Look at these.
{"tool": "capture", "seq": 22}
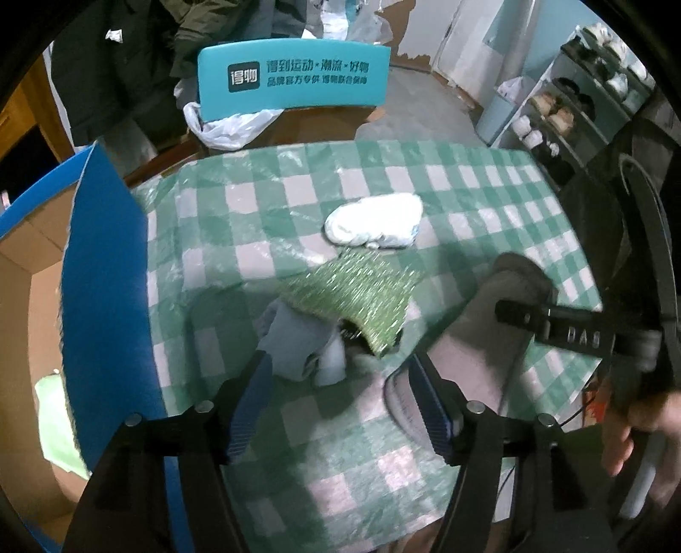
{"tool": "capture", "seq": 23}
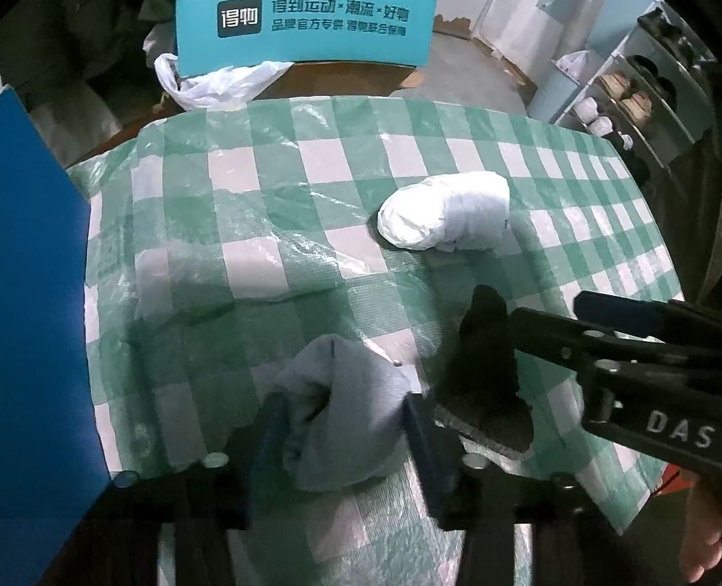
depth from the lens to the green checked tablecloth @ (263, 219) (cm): 16.6
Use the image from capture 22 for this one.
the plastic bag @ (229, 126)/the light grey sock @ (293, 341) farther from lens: plastic bag
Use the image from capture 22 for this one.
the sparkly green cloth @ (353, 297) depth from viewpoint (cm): 15.8
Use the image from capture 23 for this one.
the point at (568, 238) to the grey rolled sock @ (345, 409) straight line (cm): 26.1
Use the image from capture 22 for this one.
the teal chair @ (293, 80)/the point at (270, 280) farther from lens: teal chair @ (293, 80)
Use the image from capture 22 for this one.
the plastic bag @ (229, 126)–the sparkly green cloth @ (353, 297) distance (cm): 37.4
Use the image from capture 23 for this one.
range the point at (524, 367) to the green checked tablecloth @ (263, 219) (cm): 18.8
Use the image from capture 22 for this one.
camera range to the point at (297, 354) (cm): 15.7
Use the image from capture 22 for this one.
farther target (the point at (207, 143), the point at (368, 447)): point at (207, 143)
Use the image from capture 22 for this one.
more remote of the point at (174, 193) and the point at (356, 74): point at (356, 74)
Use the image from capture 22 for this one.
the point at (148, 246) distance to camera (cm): 19.7
